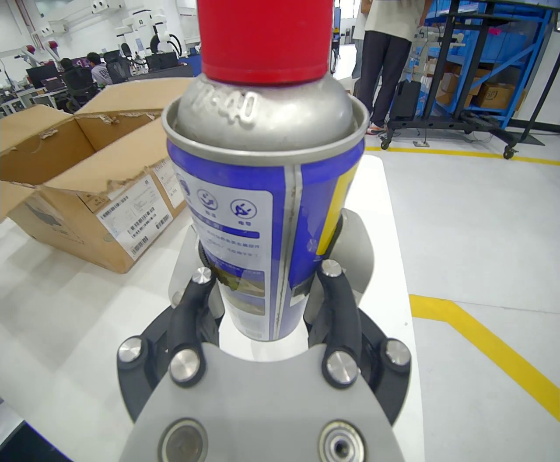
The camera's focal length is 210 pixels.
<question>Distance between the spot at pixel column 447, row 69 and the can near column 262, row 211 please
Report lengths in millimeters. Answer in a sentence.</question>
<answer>As the crow flies, the spot at pixel column 447, row 69 to the can near column 262, row 211 is 3134mm.</answer>
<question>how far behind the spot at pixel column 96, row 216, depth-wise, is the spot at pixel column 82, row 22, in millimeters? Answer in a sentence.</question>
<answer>The spot at pixel column 82, row 22 is more remote from the camera than the spot at pixel column 96, row 216 by 3924mm.</answer>
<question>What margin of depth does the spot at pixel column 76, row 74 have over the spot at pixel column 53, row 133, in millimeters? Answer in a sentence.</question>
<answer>The distance from the camera to the spot at pixel column 76, row 74 exceeds that to the spot at pixel column 53, row 133 by 2638mm.</answer>
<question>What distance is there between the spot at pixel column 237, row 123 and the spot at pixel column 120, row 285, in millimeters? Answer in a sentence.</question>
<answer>The distance from the spot at pixel column 237, row 123 to the spot at pixel column 120, row 285 is 343mm.</answer>
